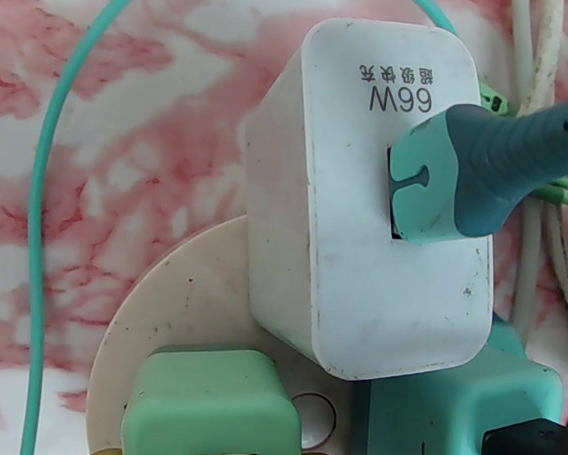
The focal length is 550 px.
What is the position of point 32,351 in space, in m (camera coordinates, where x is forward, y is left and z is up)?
(0.135, 0.066, -0.034)

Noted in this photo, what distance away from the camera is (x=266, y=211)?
9.0cm

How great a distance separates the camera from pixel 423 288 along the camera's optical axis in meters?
0.07

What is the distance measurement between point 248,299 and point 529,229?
10.8 cm

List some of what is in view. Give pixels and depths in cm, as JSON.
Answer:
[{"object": "teal charger", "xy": [442, 439], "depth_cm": 8.1}, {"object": "white charger", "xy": [360, 240], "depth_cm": 7.1}, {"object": "round cream socket hub", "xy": [171, 291], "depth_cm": 10.3}]

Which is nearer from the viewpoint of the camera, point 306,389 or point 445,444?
point 445,444

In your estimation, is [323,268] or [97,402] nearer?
[323,268]

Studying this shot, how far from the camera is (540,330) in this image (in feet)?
0.56

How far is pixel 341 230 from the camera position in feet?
0.23

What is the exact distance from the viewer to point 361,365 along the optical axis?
7.1 centimetres

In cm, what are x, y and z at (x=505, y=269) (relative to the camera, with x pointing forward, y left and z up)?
(16.8, -7.2, -1.4)

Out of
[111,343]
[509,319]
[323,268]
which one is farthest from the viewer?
[509,319]

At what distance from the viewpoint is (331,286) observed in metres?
0.07

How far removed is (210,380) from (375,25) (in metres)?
0.06

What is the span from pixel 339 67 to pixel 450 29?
0.11 metres

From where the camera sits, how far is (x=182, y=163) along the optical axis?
0.14 metres

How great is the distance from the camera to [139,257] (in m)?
0.14
